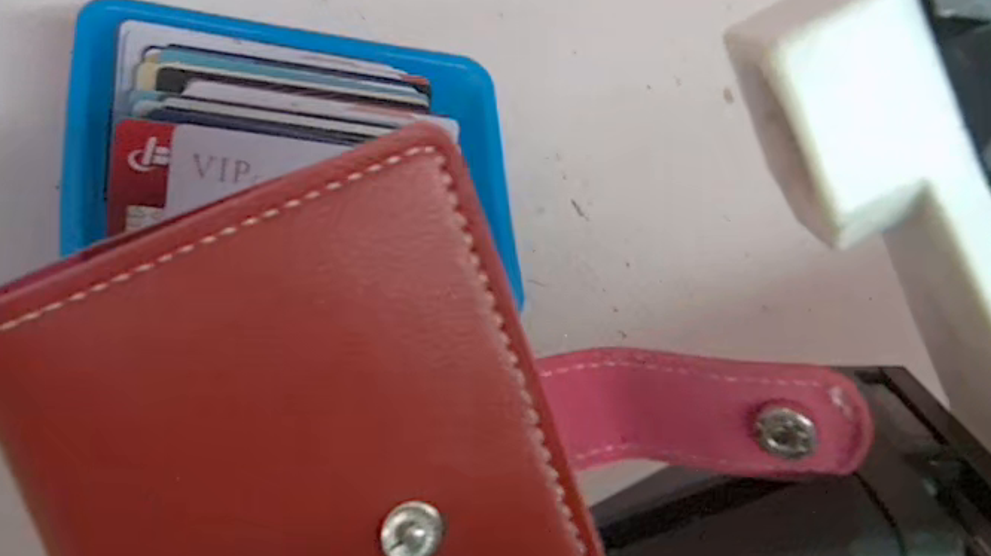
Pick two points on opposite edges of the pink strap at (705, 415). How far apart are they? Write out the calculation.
Actual size ≈ 1.8 cm
Edge pixels: (705, 470), (707, 357)
Size in the image = √((707 - 705)² + (470 - 357)²) = 113 px
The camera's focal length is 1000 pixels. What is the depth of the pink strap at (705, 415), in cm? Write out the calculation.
Distance = focal length × actual size / size in the image = 1000 × 1.8 / 113 = 15.9 cm
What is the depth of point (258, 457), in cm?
13.5
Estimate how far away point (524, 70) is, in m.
0.408
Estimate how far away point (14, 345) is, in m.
0.128
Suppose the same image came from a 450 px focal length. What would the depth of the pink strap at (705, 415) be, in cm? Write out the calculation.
Distance = focal length × actual size / size in the image = 450 × 1.8 / 113 = 7.2 cm
